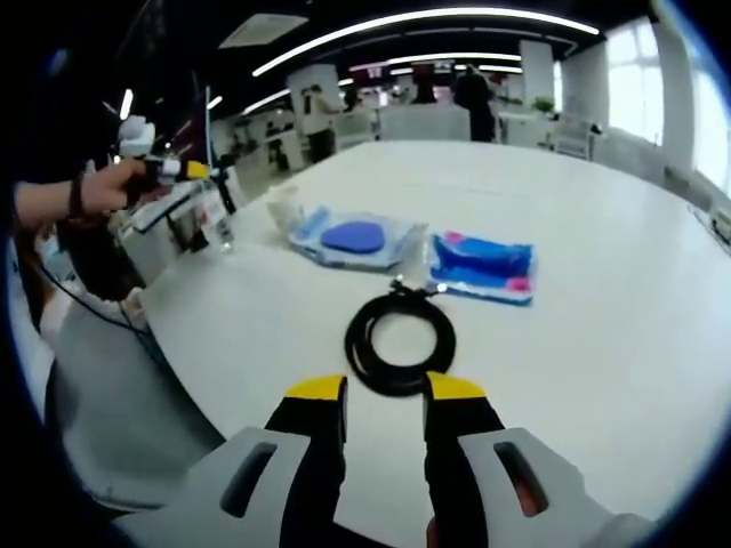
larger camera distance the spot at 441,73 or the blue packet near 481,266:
The spot at 441,73
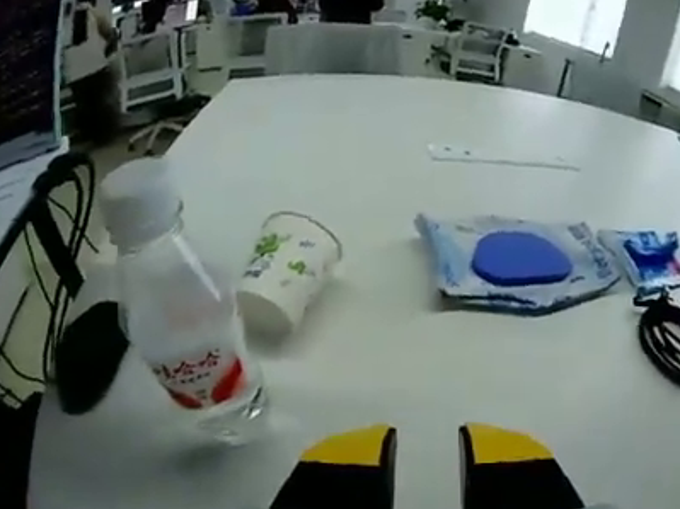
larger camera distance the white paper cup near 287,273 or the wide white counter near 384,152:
The wide white counter
